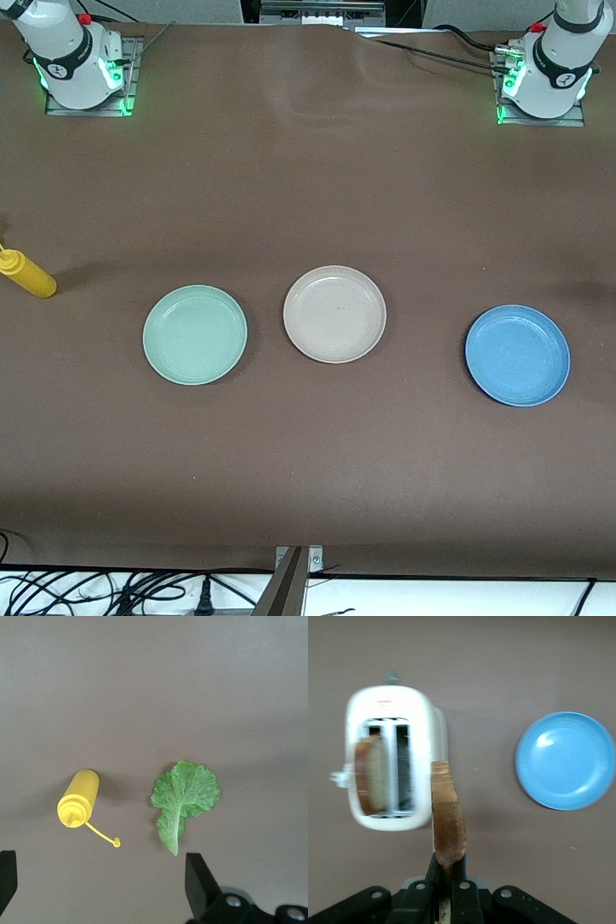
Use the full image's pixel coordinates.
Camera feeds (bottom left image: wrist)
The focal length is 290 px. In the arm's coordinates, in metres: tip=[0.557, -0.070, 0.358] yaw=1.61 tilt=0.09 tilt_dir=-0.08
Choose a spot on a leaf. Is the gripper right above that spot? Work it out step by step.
Leaf: at (182, 801)
Going straight down, the gripper lands at: (116, 747)
Offset right in the image ≈ 0.116 m
Offset up in the image ≈ -0.097 m
Image right, in the arm's axes = (cos(yaw), sin(yaw)) = (cos(1.61), sin(1.61)) = (-0.039, 0.999)
Image up, in the arm's axes = (-sin(yaw), cos(yaw)) = (-0.999, -0.039)
Move = offset right · image right + offset up · image up = 0.116 · (-0.039, 0.999) + (-0.097) · (-0.999, -0.039) = (0.092, 0.120) m
New position = tip + move = (0.557, -0.070) + (0.092, 0.120) = (0.649, 0.050) m
Distance to move = √(0.092² + 0.120²) = 0.151 m
Lined up (within 0.02 m)? 0.151 ≥ 0.02, so no
